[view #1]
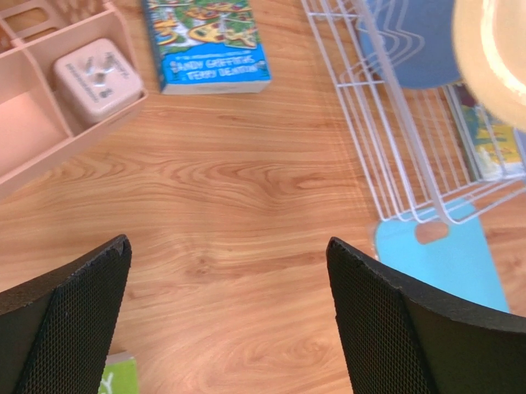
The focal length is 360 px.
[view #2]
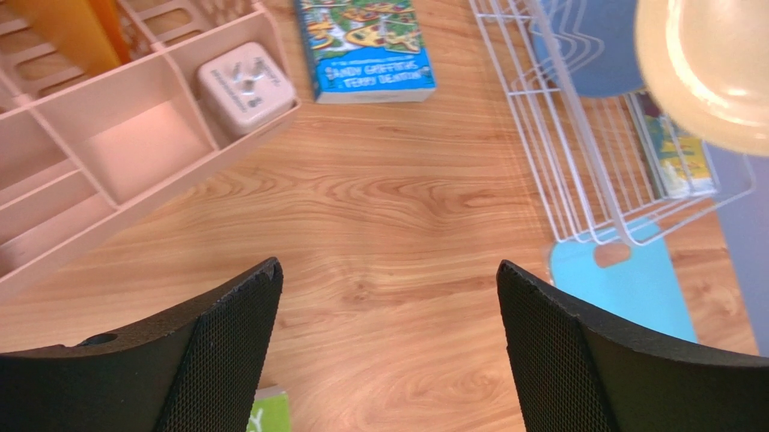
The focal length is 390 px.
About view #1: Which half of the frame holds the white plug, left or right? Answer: left
